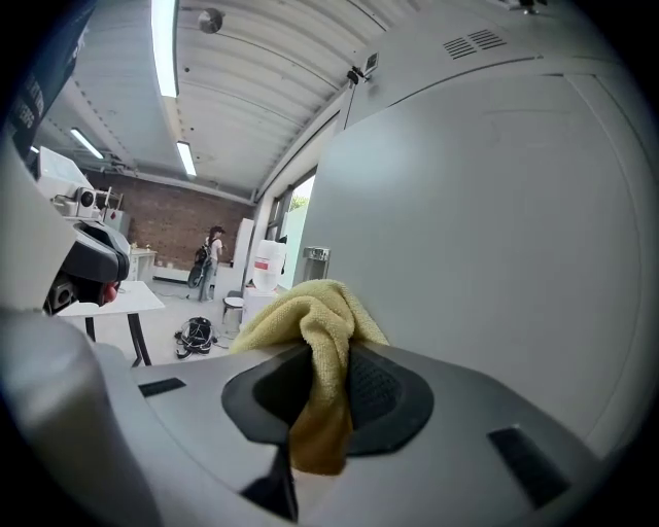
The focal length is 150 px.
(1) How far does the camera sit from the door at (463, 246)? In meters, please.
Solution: 0.068 m
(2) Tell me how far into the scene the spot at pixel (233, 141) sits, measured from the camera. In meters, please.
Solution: 1.929 m
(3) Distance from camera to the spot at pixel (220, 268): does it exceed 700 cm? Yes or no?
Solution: No
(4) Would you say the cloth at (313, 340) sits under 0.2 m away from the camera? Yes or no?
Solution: Yes
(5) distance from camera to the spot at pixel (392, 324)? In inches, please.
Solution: 3.5 in
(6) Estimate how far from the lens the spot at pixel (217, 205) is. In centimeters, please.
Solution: 359.4 cm
